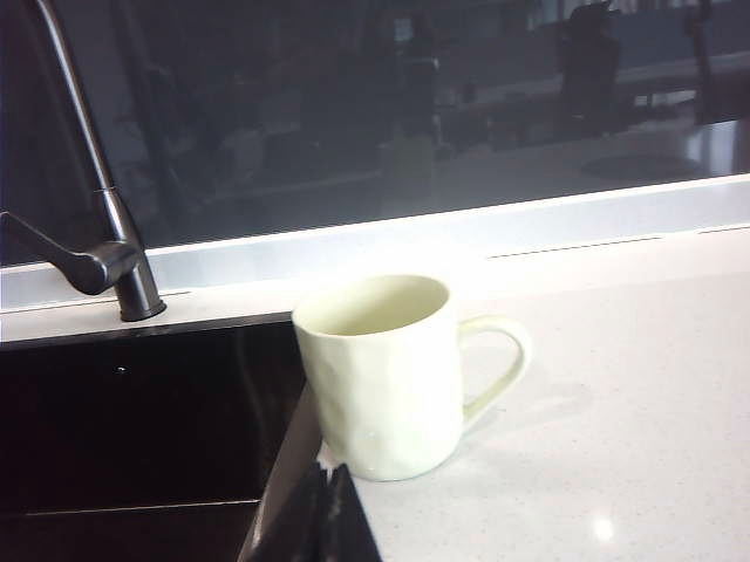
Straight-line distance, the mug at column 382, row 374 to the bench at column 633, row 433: 14.9 centimeters.
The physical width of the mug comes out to 11.6 centimeters.
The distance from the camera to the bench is 29.7 centimeters.
